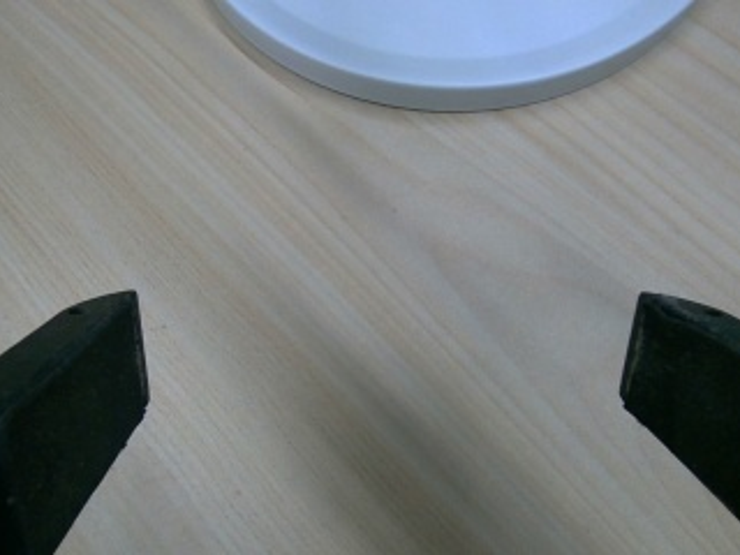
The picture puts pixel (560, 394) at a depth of 15.1 cm.
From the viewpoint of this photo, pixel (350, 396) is 14.9 cm away.
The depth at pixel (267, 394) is 14.9 cm.
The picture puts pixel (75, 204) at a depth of 16.3 cm.
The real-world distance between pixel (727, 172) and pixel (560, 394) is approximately 9.3 cm.
